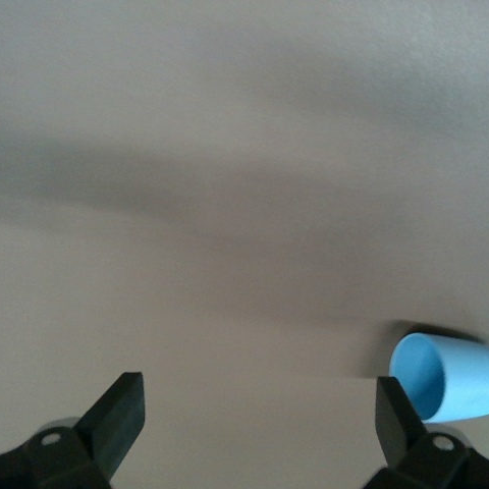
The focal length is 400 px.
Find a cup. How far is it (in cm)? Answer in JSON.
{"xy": [452, 379], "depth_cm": 32.9}
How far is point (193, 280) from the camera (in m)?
0.315
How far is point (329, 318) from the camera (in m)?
0.358
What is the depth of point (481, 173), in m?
0.306
